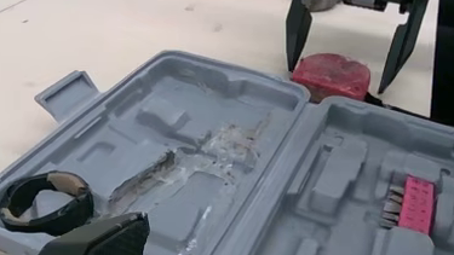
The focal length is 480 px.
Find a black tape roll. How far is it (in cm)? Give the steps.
Pixel: (19, 198)
Endpoints: (0, 203), (92, 203)
Size in pixels = 92 − 0 = 92 px
True size ≈ 4.4 cm
Distance from the camera = focal length × true size ÷ size in pixels = 480 × 4.4 ÷ 92 = 23.0 cm
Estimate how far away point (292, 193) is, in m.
0.261
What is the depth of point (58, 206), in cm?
24.5
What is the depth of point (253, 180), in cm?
27.0
